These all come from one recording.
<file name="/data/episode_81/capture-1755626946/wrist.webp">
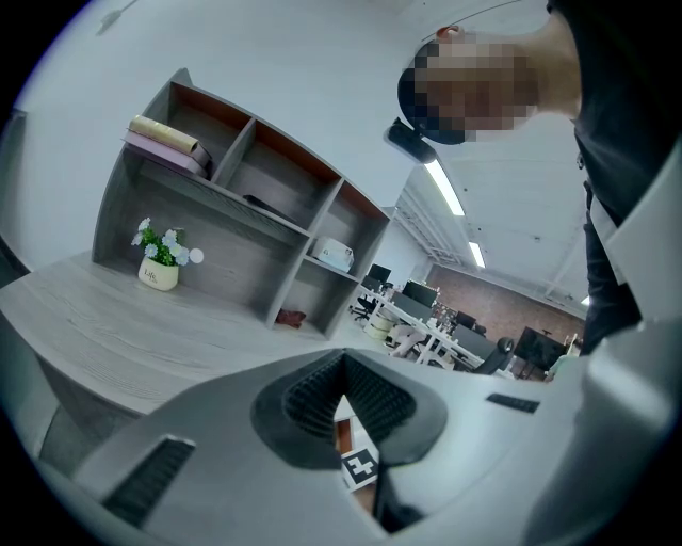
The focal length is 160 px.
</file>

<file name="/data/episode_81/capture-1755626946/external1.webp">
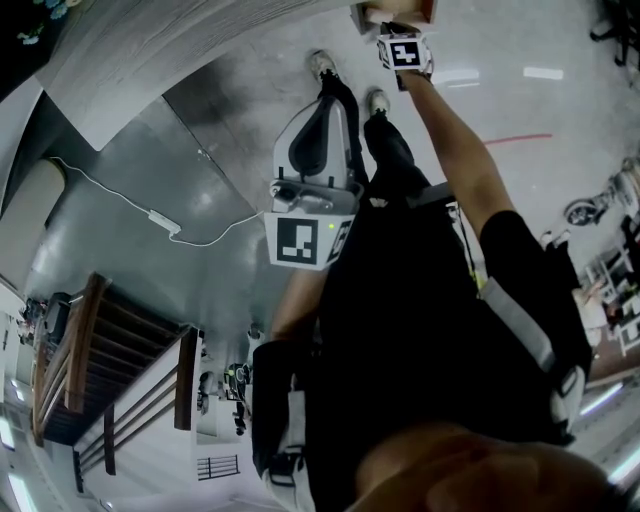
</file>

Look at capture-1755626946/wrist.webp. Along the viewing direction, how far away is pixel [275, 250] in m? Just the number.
0.54
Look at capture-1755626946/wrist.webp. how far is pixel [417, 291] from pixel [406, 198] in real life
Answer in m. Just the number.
1.81
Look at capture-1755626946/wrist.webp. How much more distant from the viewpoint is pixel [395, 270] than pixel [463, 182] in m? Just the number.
2.67
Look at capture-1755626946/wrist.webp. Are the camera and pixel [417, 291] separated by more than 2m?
Yes
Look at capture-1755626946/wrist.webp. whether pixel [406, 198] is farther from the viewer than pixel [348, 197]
Yes
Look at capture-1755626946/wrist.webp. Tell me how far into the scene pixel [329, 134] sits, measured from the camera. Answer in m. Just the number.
0.49
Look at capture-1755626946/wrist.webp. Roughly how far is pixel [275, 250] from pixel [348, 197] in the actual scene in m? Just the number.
0.33
